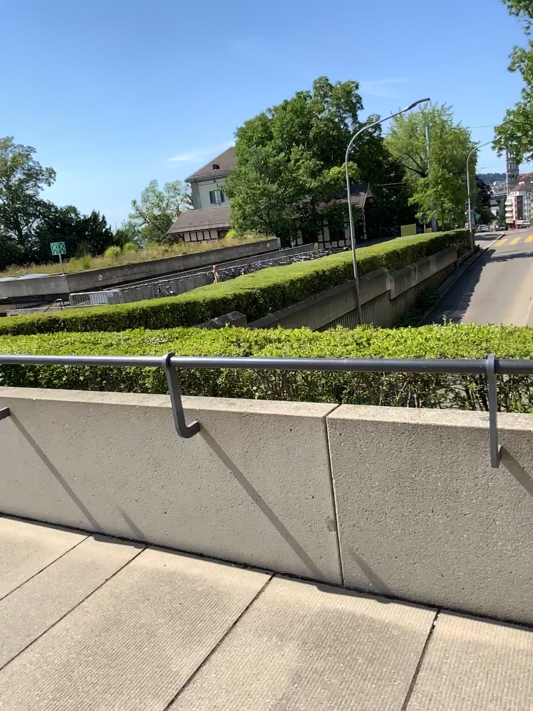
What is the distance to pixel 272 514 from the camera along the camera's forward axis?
2.67 m

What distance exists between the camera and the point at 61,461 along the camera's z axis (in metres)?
3.27

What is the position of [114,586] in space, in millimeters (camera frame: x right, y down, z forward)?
(-699, 1100, 2729)

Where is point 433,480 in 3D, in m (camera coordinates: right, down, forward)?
(0.64, 0.51, 2.27)

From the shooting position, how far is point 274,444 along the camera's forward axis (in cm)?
256

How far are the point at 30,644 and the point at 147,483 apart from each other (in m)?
0.87

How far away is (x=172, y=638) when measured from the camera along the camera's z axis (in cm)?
233

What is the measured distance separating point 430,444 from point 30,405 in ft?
7.41

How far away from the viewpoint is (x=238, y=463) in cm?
268

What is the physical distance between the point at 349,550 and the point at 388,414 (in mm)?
663

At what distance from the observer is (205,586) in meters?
2.66

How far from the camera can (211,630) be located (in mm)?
2361

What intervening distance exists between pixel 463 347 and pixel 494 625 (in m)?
1.35

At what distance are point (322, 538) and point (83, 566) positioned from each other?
48.0 inches

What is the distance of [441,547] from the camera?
232 centimetres

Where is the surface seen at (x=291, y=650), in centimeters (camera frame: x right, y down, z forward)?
(10, 113, 221)

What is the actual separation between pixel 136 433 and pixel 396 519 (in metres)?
1.33

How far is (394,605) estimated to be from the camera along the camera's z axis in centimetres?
241
